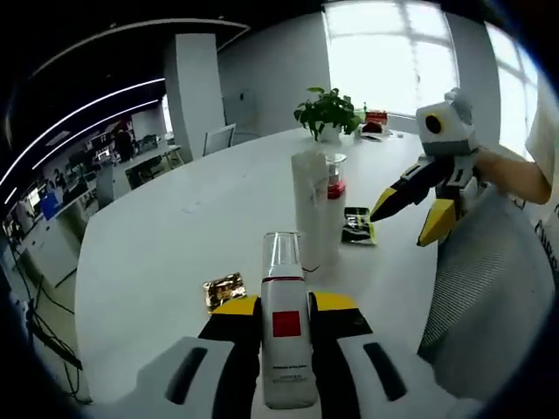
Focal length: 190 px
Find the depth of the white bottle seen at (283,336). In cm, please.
I'd say 7.8 centimeters.
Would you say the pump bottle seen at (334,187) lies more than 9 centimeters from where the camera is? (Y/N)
Y
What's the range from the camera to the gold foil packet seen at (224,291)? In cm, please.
The depth is 24.9 centimeters.
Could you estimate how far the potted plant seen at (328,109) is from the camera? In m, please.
0.854 meters from the camera.
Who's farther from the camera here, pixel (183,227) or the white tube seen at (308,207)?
Probably pixel (183,227).
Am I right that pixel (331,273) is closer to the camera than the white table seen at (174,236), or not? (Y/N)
Y
